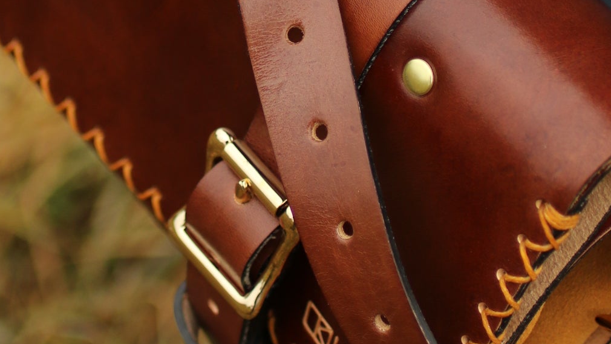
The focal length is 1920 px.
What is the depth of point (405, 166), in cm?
45.4
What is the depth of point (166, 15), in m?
0.51
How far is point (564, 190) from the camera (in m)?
0.42
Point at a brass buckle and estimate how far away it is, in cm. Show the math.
Pixel: (266, 200)
Edges: (228, 128), (243, 315)
Apparent size = sqrt((243 - 228)^2 + (315 - 128)^2) = 188 px
Real size: about 4.7 cm
Distance = focal length * real size / apparent size = 1920 * 4.7 / 188 = 48.0 cm
